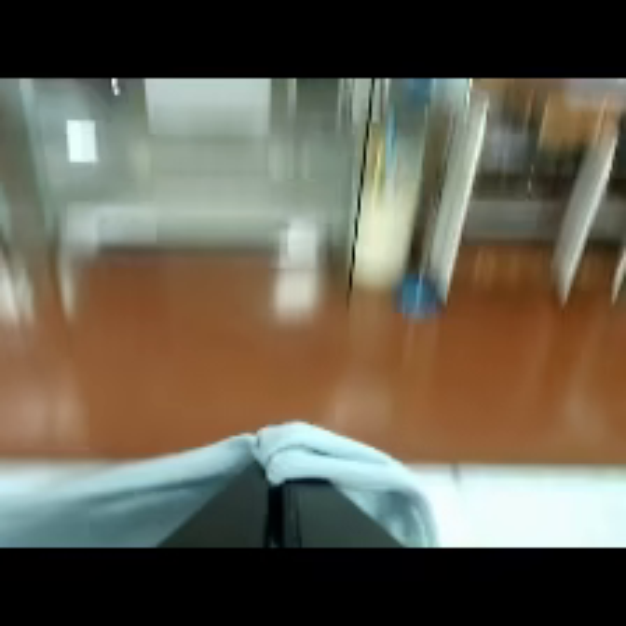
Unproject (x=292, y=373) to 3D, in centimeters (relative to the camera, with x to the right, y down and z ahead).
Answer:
(3.5, 4.2, 109.5)

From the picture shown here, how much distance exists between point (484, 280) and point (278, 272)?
1.446 ft

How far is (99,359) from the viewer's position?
43.23 inches

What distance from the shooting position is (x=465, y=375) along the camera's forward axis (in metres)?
1.11

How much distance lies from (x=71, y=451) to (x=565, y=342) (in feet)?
2.97

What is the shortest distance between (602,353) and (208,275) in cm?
77.4

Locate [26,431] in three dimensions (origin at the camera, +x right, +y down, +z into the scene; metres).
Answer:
(-0.364, 0.124, 0.954)

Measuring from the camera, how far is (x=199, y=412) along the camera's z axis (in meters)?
1.01

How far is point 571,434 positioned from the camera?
1016 millimetres

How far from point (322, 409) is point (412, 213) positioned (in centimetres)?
51.4

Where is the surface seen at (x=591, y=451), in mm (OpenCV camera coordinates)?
(493, 159, 991)

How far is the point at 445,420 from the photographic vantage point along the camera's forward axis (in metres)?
1.02

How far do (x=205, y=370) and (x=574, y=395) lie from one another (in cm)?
62.8

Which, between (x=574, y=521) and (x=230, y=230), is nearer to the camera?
(x=574, y=521)

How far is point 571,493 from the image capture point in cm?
91.9

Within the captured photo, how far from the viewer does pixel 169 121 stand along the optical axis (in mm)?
1265

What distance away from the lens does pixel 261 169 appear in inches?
52.51

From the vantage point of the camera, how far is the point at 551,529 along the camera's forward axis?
0.87 m

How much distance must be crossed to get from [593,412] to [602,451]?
91mm
